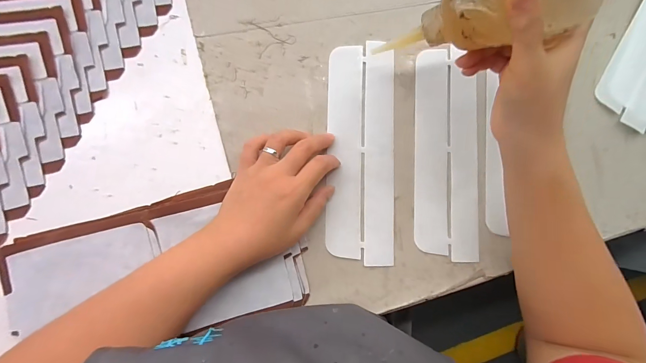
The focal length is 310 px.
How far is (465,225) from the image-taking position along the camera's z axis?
319mm

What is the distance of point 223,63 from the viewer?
303 mm

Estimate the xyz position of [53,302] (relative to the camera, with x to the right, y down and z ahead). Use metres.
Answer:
(-0.232, 0.105, 0.264)

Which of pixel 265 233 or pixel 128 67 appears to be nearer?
pixel 265 233

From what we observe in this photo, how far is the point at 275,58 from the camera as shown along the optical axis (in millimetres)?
310

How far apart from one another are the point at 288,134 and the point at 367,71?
11.5cm

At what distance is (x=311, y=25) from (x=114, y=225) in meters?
0.270

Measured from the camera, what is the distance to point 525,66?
214 millimetres

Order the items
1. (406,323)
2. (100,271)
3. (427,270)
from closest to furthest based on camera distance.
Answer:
1. (100,271)
2. (427,270)
3. (406,323)

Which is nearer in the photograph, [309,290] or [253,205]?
[253,205]

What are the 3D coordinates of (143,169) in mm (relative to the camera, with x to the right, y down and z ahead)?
(-170, -11, 290)

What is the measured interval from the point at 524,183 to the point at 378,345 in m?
0.178

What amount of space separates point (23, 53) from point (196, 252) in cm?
23.8

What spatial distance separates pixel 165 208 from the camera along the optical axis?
0.913ft

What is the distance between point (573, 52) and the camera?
22.2cm

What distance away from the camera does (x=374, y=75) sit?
32.0 centimetres

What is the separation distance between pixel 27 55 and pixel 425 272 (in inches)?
16.64

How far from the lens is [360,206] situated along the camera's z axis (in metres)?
0.309

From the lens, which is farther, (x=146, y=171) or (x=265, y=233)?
(x=146, y=171)

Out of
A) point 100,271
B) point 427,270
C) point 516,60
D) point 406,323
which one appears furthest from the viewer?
point 406,323

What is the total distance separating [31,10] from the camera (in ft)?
0.893

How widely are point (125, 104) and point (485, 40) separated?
318mm

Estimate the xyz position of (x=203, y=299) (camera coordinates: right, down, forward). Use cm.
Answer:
(-9.7, 9.6, 24.7)
